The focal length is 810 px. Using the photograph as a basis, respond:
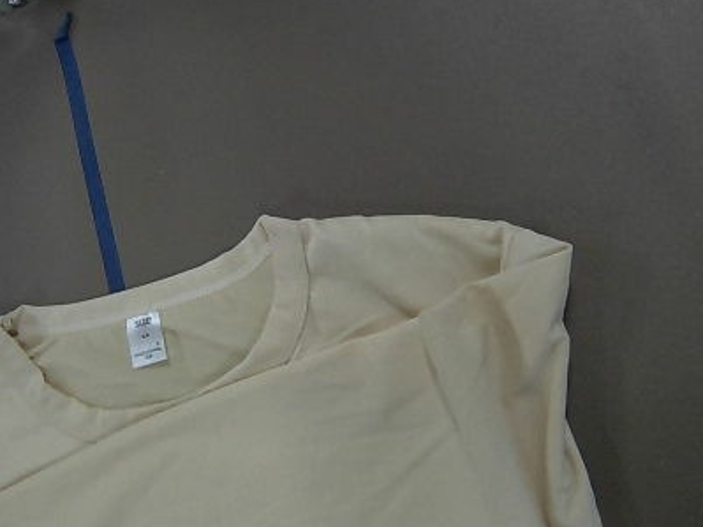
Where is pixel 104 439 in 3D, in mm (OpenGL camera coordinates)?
(-129, -92, -427)

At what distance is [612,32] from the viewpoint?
1.200ft

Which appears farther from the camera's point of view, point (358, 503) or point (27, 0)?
point (27, 0)

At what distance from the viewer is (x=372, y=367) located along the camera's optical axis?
381 mm

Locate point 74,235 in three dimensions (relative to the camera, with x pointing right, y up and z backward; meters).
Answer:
(-0.153, 0.015, -0.445)

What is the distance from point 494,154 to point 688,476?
0.517 feet

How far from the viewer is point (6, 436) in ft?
1.47

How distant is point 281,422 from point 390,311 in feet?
0.25

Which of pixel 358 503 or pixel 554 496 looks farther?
pixel 358 503

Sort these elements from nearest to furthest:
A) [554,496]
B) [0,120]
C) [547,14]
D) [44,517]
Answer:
[554,496], [547,14], [44,517], [0,120]

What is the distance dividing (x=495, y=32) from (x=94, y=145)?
0.23 metres

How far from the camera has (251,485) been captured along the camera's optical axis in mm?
402

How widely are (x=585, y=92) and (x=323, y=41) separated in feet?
0.43

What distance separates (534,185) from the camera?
37.2cm

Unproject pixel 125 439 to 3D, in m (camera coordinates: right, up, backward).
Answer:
(-0.116, -0.091, -0.422)

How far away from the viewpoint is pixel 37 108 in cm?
45.7

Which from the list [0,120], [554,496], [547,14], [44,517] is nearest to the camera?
[554,496]

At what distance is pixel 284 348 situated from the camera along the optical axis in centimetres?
39.7

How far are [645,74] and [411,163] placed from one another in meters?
0.11

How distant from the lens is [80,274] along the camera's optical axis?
1.452 ft

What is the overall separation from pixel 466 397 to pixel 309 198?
12.2 centimetres

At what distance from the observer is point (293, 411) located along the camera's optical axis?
15.56 inches

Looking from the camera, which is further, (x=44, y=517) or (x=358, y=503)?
(x=44, y=517)
